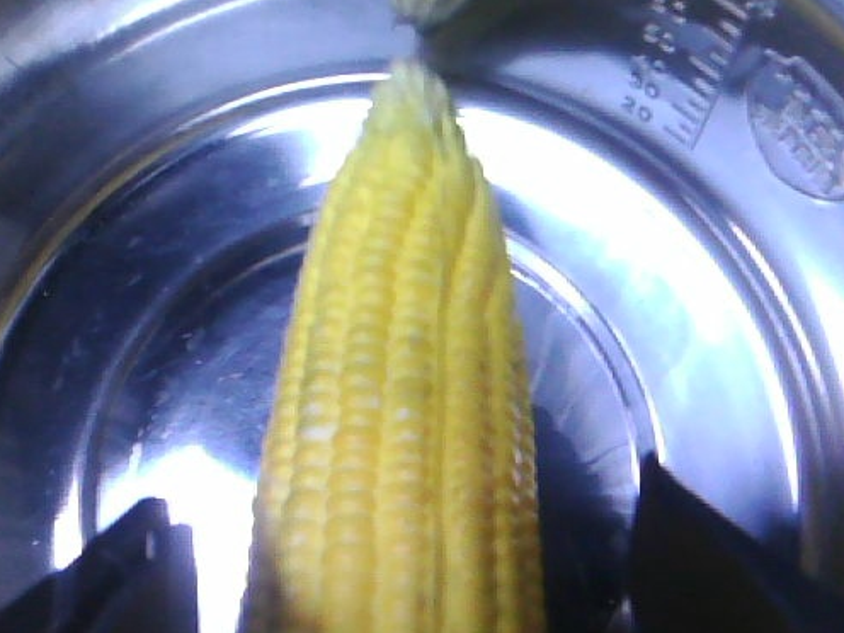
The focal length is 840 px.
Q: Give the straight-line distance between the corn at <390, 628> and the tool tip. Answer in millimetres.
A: 19
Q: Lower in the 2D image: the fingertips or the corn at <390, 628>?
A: the corn at <390, 628>
